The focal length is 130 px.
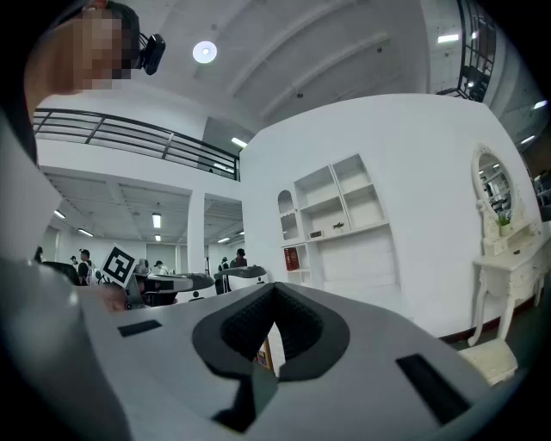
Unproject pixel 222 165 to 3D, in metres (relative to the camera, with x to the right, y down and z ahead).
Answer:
(-1.219, -1.225, 2.757)

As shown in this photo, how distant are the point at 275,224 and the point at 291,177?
2.240ft

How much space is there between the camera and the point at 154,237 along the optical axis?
426.0 cm

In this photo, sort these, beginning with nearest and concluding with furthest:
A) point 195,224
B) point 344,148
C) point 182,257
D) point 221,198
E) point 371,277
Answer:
point 371,277
point 344,148
point 195,224
point 221,198
point 182,257

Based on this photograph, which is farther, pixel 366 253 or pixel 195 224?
pixel 195 224

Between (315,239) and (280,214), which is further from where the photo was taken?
(280,214)

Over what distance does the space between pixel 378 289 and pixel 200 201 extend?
2587mm

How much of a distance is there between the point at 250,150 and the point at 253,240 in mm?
1959

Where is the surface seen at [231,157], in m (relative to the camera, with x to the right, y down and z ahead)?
(-1.127, -1.571, 3.035)

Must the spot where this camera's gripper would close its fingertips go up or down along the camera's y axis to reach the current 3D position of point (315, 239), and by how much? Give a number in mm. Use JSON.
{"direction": "down", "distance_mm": 126}

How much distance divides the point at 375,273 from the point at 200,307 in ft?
4.444

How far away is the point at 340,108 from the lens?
1.313 metres

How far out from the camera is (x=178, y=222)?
11.708ft

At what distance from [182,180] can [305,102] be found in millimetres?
4396

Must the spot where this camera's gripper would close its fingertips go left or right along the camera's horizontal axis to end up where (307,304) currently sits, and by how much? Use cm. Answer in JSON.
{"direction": "right", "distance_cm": 2.7}

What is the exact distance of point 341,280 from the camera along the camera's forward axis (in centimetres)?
112.9

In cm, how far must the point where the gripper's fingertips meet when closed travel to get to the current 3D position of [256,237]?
205.8

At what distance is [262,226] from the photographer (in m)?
2.045

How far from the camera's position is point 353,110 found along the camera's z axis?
3.884 ft

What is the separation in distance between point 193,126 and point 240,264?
3.806 metres

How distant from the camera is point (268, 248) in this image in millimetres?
1891

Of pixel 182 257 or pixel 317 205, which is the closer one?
pixel 317 205

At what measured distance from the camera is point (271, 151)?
213.7 centimetres

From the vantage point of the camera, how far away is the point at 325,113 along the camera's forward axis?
1477mm

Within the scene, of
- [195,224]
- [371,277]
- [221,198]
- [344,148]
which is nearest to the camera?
[371,277]

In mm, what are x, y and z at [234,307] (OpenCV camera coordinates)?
(-25, 54, 68)

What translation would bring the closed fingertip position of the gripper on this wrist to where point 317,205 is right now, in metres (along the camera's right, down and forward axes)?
(0.400, -0.181, 1.087)
